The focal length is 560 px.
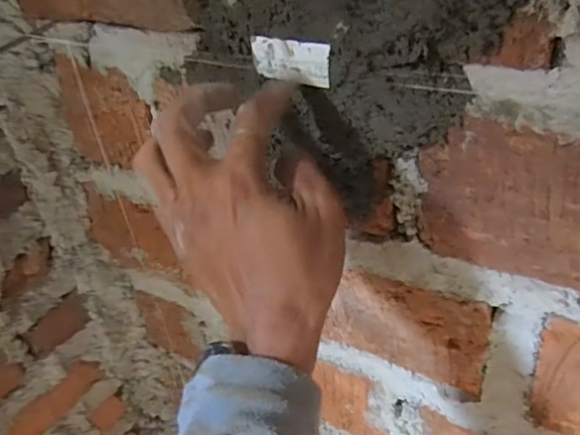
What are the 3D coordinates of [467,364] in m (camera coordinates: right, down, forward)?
(0.136, 0.113, 0.420)

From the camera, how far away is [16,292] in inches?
23.17

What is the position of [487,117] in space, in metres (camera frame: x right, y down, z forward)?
(0.111, -0.056, 0.310)

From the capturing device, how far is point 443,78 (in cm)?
30.7

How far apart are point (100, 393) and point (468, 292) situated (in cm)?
52.6

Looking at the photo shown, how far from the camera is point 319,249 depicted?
0.278 meters

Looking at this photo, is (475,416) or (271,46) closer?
(271,46)

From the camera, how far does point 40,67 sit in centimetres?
52.9

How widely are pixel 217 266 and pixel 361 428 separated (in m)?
0.340

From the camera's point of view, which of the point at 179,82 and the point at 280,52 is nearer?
the point at 280,52

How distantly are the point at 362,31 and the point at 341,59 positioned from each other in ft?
0.068

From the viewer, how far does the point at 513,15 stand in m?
0.268

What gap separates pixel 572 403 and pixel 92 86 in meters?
0.463

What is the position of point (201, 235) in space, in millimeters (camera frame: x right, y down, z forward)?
(-45, 9, 287)

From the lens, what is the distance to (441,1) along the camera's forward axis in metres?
0.267

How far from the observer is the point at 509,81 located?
294 millimetres

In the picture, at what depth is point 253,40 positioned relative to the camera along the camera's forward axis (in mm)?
340

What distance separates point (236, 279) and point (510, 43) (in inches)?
7.17

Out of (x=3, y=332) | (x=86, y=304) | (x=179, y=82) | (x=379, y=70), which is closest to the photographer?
(x=379, y=70)

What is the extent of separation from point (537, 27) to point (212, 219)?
184 mm

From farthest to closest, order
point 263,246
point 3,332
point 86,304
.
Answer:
point 86,304
point 3,332
point 263,246

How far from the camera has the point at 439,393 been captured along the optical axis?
1.503 feet

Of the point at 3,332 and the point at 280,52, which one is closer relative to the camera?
the point at 280,52
